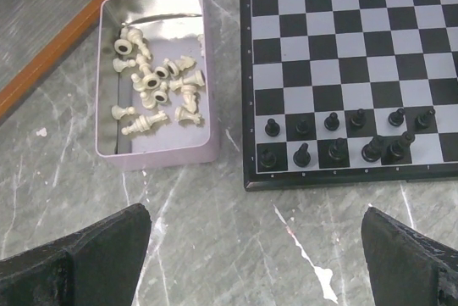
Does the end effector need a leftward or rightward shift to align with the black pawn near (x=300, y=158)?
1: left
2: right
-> 2
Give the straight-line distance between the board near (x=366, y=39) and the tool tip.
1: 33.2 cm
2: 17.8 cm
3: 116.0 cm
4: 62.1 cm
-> 1
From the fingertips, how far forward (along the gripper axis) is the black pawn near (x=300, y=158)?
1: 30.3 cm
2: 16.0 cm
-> 2
